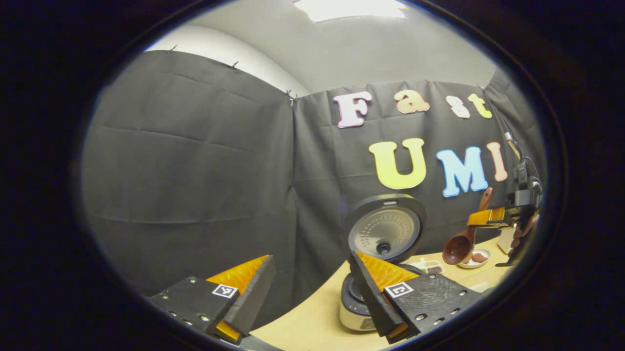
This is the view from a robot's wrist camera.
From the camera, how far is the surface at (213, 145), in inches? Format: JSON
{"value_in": 25.5}
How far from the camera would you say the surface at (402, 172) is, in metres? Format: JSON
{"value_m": 0.814}
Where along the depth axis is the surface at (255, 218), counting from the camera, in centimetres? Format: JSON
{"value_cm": 77.6}
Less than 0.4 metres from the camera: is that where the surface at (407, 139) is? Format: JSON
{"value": false}
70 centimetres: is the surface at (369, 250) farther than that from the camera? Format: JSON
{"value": false}
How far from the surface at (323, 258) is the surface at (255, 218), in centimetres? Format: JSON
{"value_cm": 54.7}
